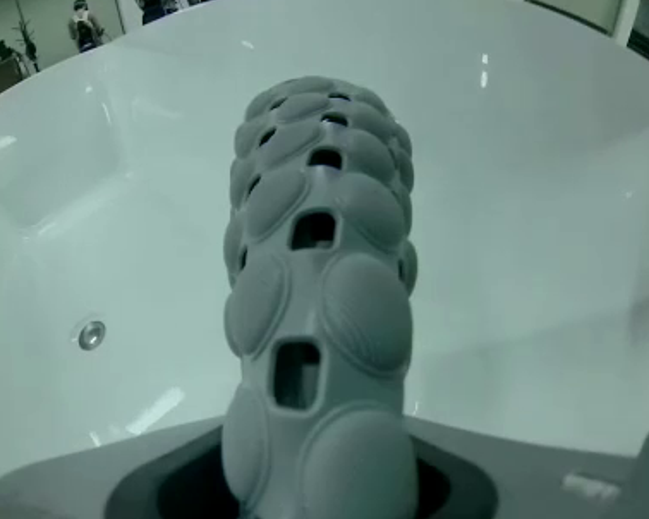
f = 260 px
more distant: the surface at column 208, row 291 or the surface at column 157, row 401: the surface at column 208, row 291
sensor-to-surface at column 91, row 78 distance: 55.1 centimeters
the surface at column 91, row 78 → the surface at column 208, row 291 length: 83.5 centimeters
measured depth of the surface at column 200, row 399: 35.4 centimeters
